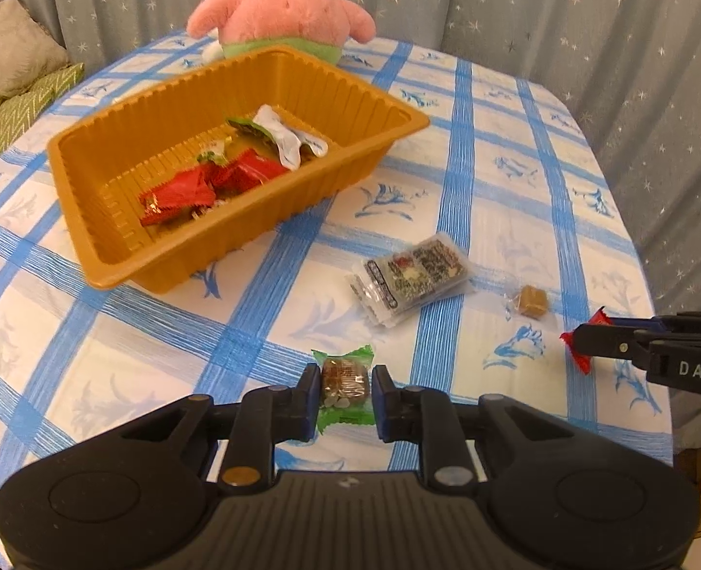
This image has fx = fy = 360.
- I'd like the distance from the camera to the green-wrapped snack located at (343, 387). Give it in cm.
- It's roughly 14 centimeters from the lens.
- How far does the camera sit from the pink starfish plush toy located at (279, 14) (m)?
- It's about 0.32 meters away.
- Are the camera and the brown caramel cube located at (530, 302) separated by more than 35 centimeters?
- no
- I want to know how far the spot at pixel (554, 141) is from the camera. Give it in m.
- Approximately 0.42 meters.
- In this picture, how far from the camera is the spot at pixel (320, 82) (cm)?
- 32 centimeters.
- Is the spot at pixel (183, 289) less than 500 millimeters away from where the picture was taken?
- yes
